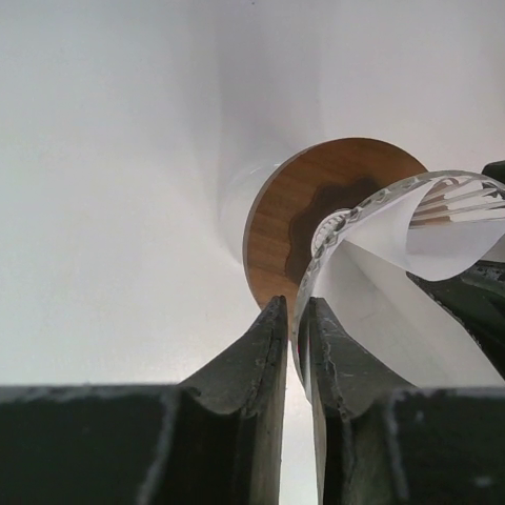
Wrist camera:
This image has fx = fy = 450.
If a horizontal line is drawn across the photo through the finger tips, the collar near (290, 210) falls above it.
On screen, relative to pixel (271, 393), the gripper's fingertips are higher.
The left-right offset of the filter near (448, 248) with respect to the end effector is 0.049 m right.
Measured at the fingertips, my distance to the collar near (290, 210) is 0.056 m.
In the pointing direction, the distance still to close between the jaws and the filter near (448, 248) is 0.013 m.
